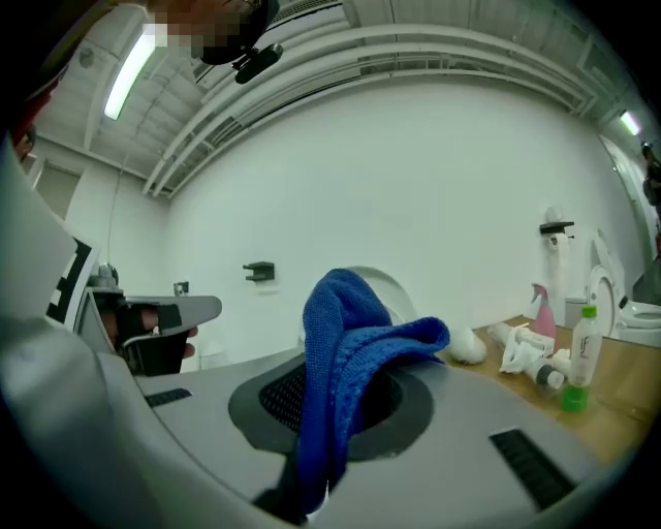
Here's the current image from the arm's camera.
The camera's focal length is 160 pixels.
Point (386, 205) and point (228, 311) differ in depth, and the closer of them is point (386, 205).
Point (364, 153) and point (261, 215) differ in depth, and the closer of them is point (364, 153).
Point (196, 285) and point (328, 310) differ in depth, and the closer of them is point (328, 310).
